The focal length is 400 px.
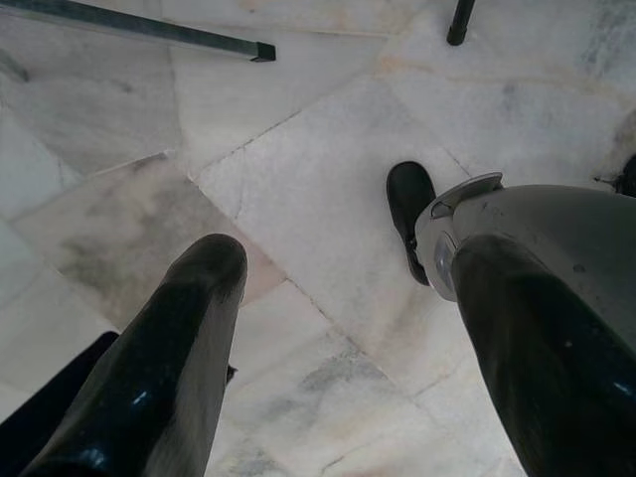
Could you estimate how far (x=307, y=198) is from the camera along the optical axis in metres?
0.61

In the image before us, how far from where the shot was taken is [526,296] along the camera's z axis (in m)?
0.07

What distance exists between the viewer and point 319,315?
0.65 m

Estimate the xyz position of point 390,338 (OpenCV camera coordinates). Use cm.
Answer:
(11.1, 15.8, 64.7)

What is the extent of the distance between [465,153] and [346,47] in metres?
0.23

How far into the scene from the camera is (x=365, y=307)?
0.64 m

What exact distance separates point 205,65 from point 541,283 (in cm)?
60.6

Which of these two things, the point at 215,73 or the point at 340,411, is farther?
the point at 340,411

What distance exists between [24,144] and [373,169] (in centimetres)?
55.2

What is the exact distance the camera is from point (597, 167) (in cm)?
57.5

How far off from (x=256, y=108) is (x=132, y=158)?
8.39 inches

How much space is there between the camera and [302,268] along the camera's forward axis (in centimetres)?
63.6

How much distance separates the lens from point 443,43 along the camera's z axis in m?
0.56

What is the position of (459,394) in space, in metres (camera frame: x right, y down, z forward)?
(0.227, 0.252, 0.656)

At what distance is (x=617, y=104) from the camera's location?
1.833 ft

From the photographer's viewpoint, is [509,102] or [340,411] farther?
[340,411]

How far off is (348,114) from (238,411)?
1.720 ft

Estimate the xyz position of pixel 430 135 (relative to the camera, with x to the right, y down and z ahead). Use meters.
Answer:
(0.160, -0.154, 0.586)

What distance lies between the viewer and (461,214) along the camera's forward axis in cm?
31.0

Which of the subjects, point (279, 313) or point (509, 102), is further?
point (279, 313)

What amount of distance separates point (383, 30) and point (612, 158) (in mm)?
376
